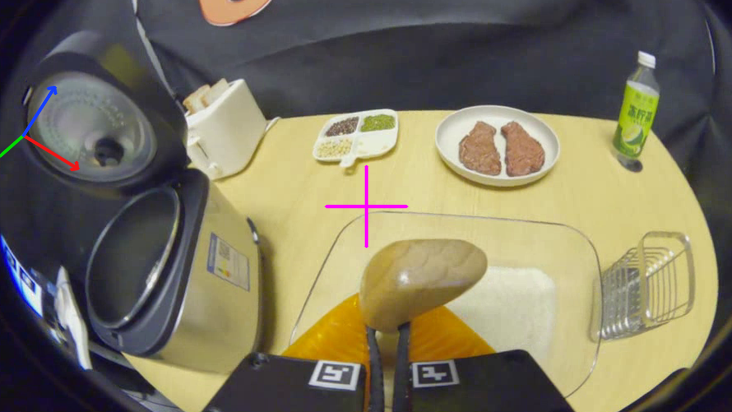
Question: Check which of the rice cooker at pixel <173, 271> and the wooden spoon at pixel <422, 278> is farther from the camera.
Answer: the rice cooker

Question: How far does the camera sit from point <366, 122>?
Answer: 52.5 cm

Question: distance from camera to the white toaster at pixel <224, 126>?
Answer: 44.0 cm

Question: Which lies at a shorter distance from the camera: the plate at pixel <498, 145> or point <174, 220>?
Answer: point <174, 220>

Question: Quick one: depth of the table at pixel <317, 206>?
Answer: 40.6 cm

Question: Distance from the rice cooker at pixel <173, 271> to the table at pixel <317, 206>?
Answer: 27.1 cm

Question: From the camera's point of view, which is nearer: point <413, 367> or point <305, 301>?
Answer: point <413, 367>

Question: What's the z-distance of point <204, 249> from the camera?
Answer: 18.5 cm

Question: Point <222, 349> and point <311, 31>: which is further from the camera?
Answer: point <311, 31>

